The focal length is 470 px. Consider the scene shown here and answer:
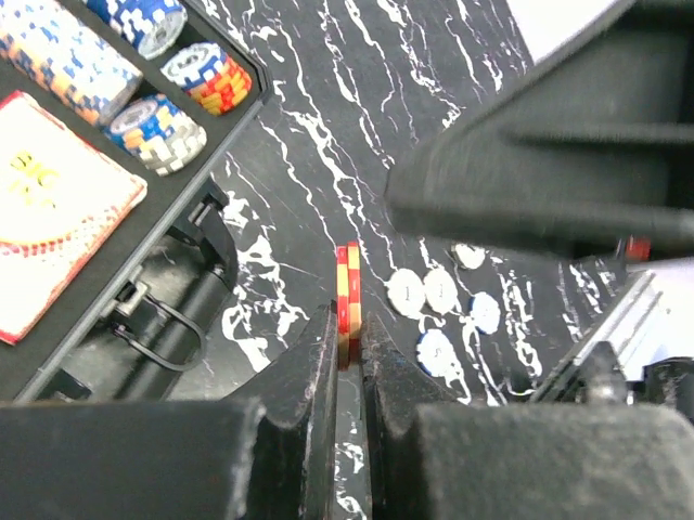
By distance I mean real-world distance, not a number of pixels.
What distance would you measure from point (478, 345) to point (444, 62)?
0.982 feet

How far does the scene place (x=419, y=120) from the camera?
45.4 centimetres

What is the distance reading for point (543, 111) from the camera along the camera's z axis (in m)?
0.126

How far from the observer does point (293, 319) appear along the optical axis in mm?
328

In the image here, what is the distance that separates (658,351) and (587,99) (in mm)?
668

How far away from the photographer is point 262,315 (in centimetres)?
31.6

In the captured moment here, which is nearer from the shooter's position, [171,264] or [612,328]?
[171,264]

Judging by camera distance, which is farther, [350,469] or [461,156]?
[350,469]

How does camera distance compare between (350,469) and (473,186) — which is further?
(350,469)

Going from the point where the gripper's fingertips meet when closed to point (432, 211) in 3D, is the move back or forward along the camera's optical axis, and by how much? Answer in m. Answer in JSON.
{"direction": "back", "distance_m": 0.020}

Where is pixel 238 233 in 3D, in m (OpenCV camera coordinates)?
(-0.073, -0.018, 0.319)

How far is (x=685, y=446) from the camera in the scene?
31 millimetres

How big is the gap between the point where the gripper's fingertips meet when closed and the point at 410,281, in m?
0.253

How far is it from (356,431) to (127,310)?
0.188 meters

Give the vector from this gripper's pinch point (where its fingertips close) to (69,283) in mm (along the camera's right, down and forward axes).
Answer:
(-124, -9, 60)

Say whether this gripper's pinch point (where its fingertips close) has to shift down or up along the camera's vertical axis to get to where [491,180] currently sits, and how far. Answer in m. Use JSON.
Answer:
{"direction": "up", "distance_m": 0.041}

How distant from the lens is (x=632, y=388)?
0.457 m

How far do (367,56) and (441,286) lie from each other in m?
0.222

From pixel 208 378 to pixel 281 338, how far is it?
0.056 m

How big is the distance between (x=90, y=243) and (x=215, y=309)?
86 millimetres

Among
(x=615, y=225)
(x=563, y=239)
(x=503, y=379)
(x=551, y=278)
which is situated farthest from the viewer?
(x=551, y=278)

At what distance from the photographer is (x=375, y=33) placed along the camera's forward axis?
0.447 m

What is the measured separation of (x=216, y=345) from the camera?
0.294 m

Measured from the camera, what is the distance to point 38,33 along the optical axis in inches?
8.31

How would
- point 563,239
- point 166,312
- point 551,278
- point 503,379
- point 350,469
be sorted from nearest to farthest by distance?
point 563,239, point 166,312, point 350,469, point 503,379, point 551,278

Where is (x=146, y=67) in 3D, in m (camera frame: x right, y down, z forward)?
(-0.107, -0.103, 0.253)

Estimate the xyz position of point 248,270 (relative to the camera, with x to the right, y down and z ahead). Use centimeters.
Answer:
(-6.6, 0.7, 31.7)
